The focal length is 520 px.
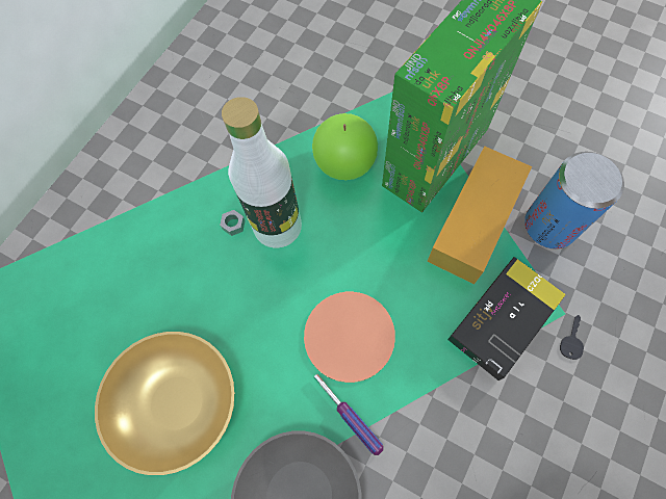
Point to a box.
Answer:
(452, 94)

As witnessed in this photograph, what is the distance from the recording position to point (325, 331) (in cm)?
58.9

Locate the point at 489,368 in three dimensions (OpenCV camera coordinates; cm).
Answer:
(17.0, 12.9, 55.4)

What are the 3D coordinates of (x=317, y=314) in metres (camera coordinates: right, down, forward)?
(-0.017, 0.075, 0.596)

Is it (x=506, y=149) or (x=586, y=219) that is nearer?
(x=586, y=219)

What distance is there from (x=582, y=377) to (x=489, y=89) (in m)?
0.330

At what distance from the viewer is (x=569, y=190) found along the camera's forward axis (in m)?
0.514

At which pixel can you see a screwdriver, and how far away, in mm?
(354, 421), 543 mm

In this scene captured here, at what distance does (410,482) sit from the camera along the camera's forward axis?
534 millimetres

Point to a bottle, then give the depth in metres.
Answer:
(260,176), 0.485 metres

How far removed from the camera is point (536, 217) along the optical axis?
59.2cm

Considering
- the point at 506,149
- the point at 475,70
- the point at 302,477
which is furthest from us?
the point at 506,149

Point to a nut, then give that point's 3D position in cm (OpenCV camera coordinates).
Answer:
[230, 216], at (-12.5, -4.0, 64.0)

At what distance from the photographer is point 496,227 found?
0.582m

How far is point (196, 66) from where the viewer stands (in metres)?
0.737

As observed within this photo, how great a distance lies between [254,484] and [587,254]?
0.461 m

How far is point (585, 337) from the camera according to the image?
0.581 metres

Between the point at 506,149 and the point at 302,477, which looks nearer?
the point at 302,477

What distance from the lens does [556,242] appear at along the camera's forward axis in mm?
598

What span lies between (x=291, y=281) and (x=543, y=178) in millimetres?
347

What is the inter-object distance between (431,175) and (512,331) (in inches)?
7.59
